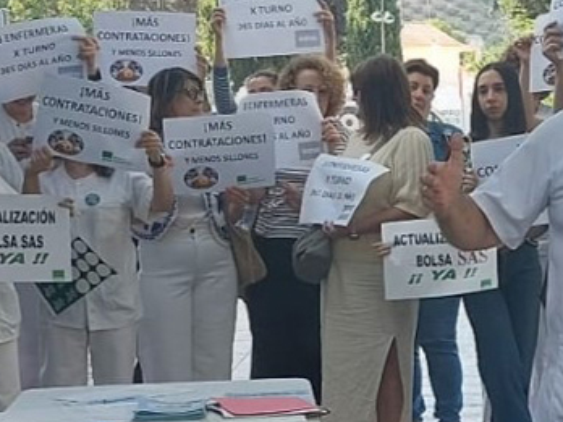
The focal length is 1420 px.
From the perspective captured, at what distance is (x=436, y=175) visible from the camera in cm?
328

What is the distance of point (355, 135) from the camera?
6.74m

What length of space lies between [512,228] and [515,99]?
140 inches

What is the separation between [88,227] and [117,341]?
52cm

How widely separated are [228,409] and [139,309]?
2572mm

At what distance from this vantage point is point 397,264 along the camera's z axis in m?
6.17

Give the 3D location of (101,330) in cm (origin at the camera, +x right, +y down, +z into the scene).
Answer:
(-77, 52, 621)

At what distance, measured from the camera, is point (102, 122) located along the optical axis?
5945mm

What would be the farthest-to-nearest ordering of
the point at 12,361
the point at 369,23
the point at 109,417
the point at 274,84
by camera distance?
1. the point at 369,23
2. the point at 274,84
3. the point at 12,361
4. the point at 109,417

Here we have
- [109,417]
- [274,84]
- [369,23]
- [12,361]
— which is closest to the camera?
[109,417]

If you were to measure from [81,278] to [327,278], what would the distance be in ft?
3.97

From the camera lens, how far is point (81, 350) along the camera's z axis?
6.29 m

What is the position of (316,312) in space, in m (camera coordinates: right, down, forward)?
(0.17, 0.51, 7.08)

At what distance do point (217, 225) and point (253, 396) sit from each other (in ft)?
8.29

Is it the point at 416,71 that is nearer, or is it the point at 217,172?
the point at 217,172

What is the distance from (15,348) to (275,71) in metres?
2.47

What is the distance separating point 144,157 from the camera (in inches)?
236

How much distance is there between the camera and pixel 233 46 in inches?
282

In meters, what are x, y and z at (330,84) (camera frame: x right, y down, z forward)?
(0.25, -0.64, 7.16)

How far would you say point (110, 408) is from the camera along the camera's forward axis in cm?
404

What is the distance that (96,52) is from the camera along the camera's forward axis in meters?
6.62

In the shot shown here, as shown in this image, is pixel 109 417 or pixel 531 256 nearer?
pixel 109 417

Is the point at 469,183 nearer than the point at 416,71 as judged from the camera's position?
Yes
